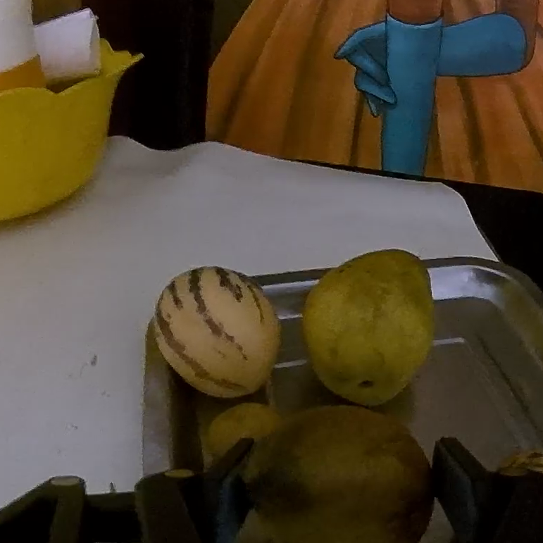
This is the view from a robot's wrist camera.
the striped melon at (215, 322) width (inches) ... 2
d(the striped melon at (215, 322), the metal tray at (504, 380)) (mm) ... 139
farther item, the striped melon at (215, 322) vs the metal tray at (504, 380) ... metal tray
